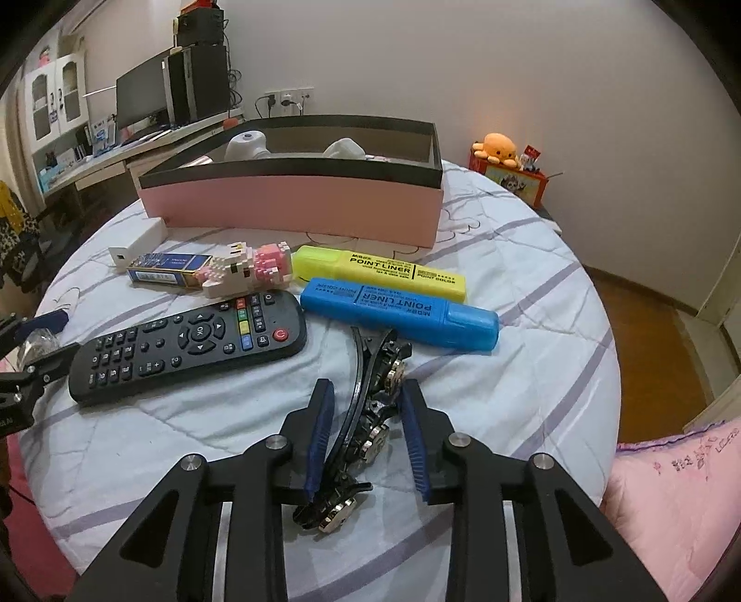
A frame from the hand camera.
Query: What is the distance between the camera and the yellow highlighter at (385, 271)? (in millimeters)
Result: ~157 millimeters
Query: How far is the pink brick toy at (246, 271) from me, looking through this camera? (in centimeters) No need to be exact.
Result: ~14 centimeters
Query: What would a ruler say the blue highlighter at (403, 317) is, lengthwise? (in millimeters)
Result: ~102 millimeters
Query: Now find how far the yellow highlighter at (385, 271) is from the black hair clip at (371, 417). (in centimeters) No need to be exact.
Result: ~8 centimeters
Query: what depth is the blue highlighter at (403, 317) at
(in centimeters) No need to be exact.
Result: ~13 centimeters
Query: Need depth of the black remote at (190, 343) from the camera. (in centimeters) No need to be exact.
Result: ~12 centimeters
